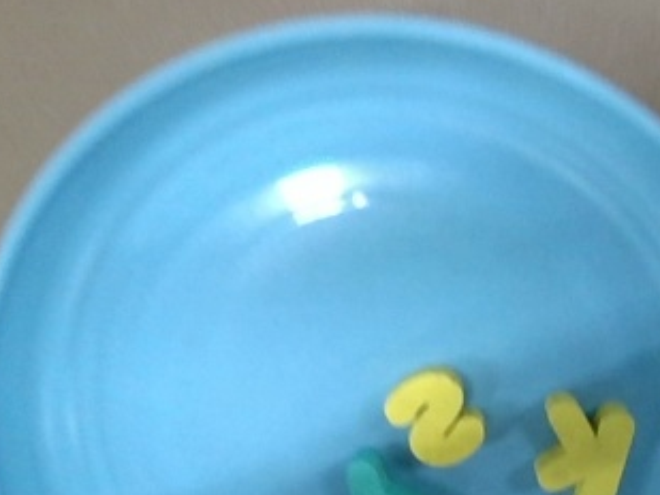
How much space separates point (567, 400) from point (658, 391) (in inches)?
0.88

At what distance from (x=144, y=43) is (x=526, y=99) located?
9.6 centimetres

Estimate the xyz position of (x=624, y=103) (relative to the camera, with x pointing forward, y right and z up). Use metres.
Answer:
(0.166, 0.061, 0.030)

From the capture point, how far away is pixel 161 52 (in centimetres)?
21.2

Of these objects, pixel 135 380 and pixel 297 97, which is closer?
pixel 297 97

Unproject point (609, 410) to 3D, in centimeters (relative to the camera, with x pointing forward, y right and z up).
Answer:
(19.4, 6.8, -4.0)

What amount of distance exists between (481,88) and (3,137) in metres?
0.123

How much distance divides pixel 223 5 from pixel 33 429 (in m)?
0.115

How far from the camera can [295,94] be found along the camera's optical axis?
192 millimetres

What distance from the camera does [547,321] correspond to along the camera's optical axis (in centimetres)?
19.6

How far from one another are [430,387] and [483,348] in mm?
16

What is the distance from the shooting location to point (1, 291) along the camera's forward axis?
0.203 meters

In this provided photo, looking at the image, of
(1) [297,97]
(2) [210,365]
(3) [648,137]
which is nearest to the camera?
(3) [648,137]

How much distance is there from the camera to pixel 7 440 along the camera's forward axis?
212 mm

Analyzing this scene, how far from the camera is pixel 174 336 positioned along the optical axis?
21.2 cm

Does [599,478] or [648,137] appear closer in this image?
[648,137]

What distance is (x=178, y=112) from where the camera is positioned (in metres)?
0.194

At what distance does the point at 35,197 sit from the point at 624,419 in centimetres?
14.7

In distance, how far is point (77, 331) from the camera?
8.33 inches

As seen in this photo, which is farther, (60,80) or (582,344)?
(60,80)

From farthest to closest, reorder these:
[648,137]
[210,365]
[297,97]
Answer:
1. [210,365]
2. [297,97]
3. [648,137]

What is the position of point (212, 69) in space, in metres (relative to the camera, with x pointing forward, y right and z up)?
(0.186, -0.025, 0.038)

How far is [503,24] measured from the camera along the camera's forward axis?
19.6 cm
